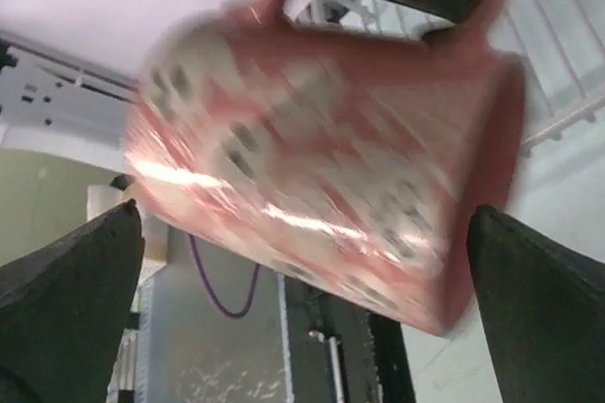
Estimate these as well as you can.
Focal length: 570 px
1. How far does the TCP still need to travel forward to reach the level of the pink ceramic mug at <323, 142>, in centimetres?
Something like 1.6 cm.
